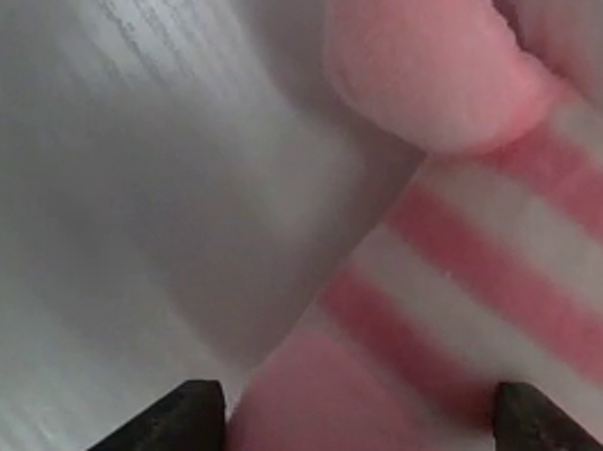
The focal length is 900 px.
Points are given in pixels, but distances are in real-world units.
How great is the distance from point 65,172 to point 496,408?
85 mm

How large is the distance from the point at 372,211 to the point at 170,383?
0.171ft

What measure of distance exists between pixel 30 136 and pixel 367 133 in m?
0.06

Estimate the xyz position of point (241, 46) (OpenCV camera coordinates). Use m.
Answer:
(-0.010, -0.032, 0.167)

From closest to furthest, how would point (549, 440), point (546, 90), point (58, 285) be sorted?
point (549, 440) < point (546, 90) < point (58, 285)

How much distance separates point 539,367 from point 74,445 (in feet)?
0.30

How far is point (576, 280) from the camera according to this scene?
13.3 centimetres

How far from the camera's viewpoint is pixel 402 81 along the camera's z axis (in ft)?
0.41

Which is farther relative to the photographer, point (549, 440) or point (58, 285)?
point (58, 285)

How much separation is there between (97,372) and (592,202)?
0.10 meters

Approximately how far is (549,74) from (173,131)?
0.223ft

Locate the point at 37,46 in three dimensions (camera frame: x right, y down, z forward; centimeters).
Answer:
(-4.3, -2.9, 15.7)

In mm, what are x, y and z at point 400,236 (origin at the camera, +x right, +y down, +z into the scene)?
(16, 2, 148)

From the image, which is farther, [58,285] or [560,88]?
[58,285]

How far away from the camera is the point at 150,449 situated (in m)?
0.11

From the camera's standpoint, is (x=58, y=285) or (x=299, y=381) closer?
(x=299, y=381)

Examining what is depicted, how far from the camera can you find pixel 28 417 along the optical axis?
171 millimetres

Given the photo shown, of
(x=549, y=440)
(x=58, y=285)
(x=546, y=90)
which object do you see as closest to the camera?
(x=549, y=440)

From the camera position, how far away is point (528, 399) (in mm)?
127

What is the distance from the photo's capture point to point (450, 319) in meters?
0.14

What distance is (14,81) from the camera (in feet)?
0.52

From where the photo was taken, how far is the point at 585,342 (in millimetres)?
134

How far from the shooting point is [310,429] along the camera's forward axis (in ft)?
0.46
